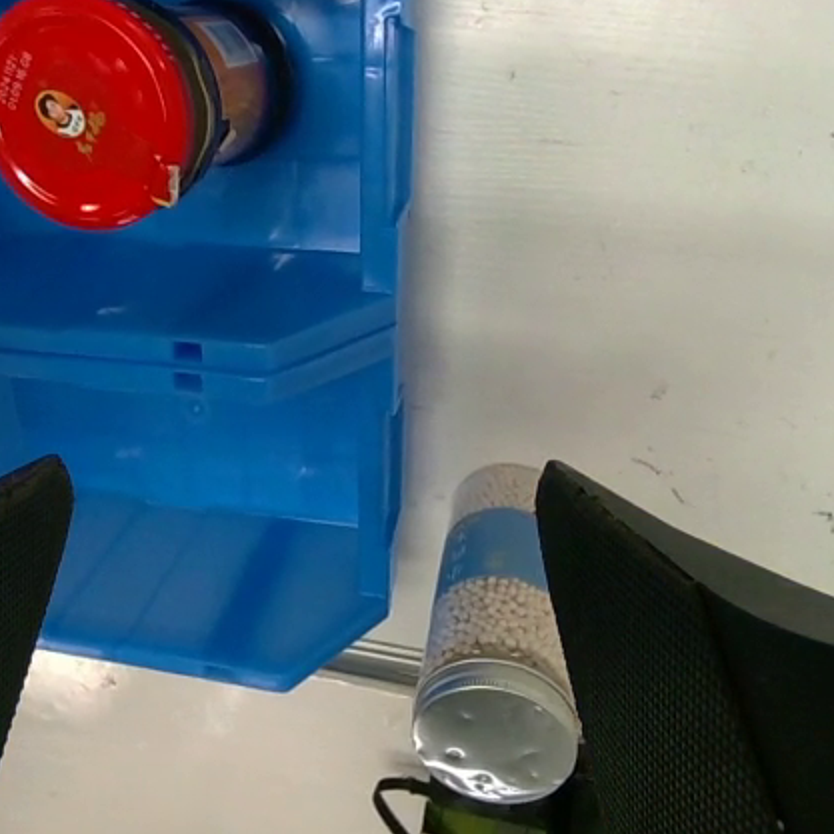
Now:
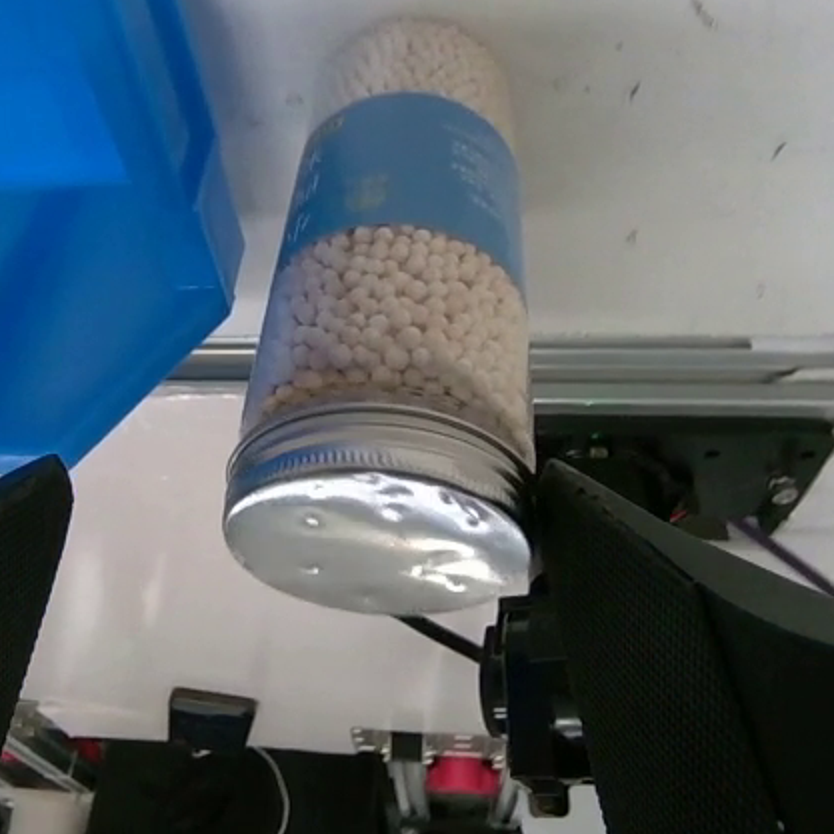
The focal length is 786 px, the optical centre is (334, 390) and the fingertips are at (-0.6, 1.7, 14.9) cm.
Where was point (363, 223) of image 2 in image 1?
[492, 575]
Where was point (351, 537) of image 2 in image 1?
[479, 730]
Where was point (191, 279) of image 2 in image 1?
[372, 590]
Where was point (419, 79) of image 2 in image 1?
[519, 501]
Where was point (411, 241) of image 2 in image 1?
[517, 587]
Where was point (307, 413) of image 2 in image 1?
[465, 662]
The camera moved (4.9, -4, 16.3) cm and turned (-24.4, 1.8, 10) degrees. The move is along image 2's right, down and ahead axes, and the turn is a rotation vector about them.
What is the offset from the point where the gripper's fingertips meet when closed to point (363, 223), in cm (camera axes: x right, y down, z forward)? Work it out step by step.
In image 1: (492, 575)
Lens distortion: small
Without the rotation = (492, 575) rotated by (24.4, -1.8, -10) degrees = (466, 208)
Parallax in x = 466 − 363 = 103 px
Pixels from centre = 466 − 334 = 132 px
Depth = (focal length × move right − pixels from centre × move ahead) / parallax = (786 × 4.9 − 132 × 16.3) / 103 = (3851.4 − 2151.6) / 103 = 1699.8 / 103 = 16.5 cm
Right of the camera = (x − centre x) × depth / focal length = (363 − 334) × 16.5 / 786 = 0.6 cm
Down from the camera = (y − centre y) × depth / focal length = (223 − 390) × 16.5 / 786 = -3.5 cm
From the fingertips = (right, down, depth) − fingertips = (0.6, -3.5, 16.5) − (-0.6, 1.7, 14.9) = (1.2, -5.2, 1.6) cm
Would closing now pinch that exact spot? no
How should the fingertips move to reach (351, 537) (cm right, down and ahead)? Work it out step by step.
In image 1: (479, 730)
Lens distortion: small
Without the rotation = (479, 730) rotated by (24.4, -1.8, -10) degrees = (467, 352)
Parallax in y = 352 − 537 = -185 px
Pixels from centre = 352 − 390 = -38 px
Depth = (focal length × move down − pixels from centre × move ahead) / parallax = (786 × (-4) − (-38) × 16.3) / (-185) = (-3144 − (-619.4)) / (-185) = -2524.6 / (-185) = 13.6 cm
Right of the camera = (x − centre x) × depth / focal length = (351 − 334) × 13.6 / 786 = 0.3 cm
Down from the camera = (y − centre y) × depth / focal length = (537 − 390) × 13.6 / 786 = 2.5 cm
From the fingertips = (right, down, depth) − fingertips = (0.3, 2.5, 13.6) − (-0.6, 1.7, 14.9) = (0.9, 0.8, -1.3) cm
Would closing now pinch that exact spot? yes
